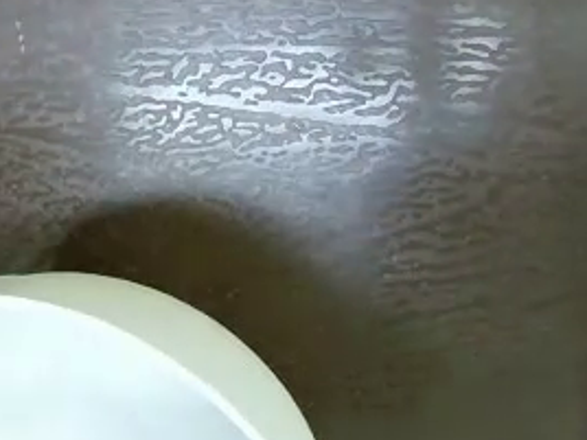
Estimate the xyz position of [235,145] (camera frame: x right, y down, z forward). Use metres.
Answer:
(-0.012, -0.016, 0.168)

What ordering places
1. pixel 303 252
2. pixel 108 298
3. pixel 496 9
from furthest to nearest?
pixel 303 252 → pixel 496 9 → pixel 108 298

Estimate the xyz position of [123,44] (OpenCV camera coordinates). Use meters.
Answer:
(-0.037, -0.038, 0.167)

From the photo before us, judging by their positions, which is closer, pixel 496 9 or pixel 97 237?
pixel 496 9

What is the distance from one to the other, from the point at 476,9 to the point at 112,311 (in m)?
0.090

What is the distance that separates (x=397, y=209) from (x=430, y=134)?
0.017 meters

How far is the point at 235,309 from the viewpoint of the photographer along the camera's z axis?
17.9cm

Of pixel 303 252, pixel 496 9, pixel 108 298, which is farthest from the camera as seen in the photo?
pixel 303 252

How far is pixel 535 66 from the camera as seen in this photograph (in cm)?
15.2

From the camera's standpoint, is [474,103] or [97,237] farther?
[97,237]

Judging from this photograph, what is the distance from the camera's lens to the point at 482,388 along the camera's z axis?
0.173 m

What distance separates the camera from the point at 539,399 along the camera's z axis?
17.1 centimetres

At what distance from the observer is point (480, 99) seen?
6.14 inches

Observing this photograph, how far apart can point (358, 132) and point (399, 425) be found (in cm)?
6.9

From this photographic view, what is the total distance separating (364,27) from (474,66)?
2.3 cm

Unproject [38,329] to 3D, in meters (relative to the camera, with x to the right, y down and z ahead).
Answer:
(-0.050, 0.021, 0.150)

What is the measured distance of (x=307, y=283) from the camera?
0.173m

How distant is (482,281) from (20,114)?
0.363ft

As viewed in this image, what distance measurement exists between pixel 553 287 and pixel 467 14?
0.198ft

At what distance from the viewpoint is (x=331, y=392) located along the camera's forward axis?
0.180 m

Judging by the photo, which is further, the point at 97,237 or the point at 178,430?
the point at 97,237

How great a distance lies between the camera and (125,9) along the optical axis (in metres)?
0.165

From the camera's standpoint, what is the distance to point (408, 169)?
162 millimetres
